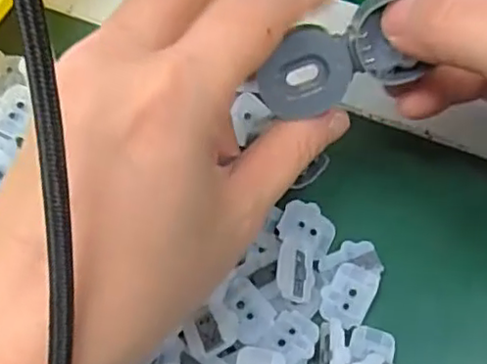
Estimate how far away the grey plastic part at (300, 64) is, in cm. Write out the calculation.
Opposite edges: (256, 74), (353, 74)
Actual size ≈ 2.9 cm
Size in the image = 353 - 256 = 97 px
Focal length ≈ 640 px
Depth = focal length · actual size / size in the image = 640 · 2.9 / 97 = 19.1 cm
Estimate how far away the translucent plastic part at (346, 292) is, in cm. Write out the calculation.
Opposite edges: (372, 270), (345, 329)
Actual size ≈ 2.3 cm
Size in the image = √((372 - 345)² + (329 - 270)²) = 65 px
Depth = focal length · actual size / size in the image = 640 · 2.3 / 65 = 22.6 cm
